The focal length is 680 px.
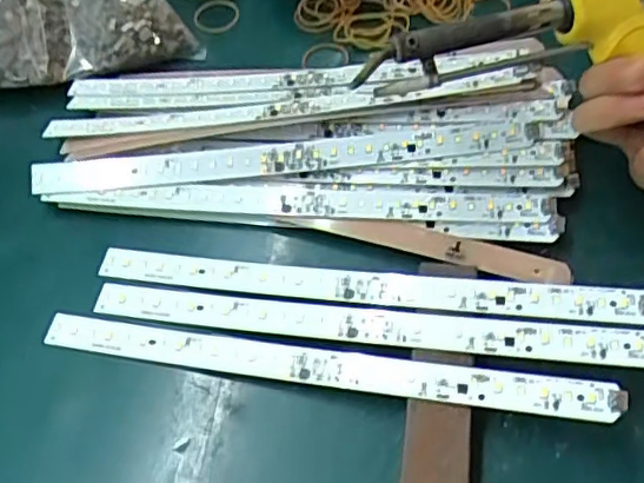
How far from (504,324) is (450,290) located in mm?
32

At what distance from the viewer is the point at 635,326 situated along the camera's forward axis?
0.30 metres

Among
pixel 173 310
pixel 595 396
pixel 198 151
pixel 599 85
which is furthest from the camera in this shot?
pixel 198 151

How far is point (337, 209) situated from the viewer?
0.38 metres

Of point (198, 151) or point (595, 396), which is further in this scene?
point (198, 151)

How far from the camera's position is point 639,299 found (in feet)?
1.01

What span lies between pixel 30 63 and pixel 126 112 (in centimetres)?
8.8

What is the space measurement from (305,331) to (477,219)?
0.11 m

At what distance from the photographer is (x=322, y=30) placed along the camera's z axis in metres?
0.48

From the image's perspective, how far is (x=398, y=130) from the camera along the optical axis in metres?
0.39

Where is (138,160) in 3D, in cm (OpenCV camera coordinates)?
(-10.7, -4.7, 40.5)

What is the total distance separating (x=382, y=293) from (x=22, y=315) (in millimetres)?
197

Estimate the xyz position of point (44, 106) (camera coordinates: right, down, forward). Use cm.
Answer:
(-18.0, -8.7, 45.4)

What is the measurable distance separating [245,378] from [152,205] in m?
0.12

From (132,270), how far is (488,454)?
0.21m

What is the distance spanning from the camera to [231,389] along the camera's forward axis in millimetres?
343

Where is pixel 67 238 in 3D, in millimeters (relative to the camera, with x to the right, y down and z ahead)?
(-146, -2, 402)

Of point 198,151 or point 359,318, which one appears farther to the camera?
point 198,151

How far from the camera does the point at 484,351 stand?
1.039 feet

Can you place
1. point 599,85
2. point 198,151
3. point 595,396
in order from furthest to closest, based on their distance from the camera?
point 198,151 → point 599,85 → point 595,396

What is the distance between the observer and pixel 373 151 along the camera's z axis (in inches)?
15.10

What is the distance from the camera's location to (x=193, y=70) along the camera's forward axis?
1.535 ft
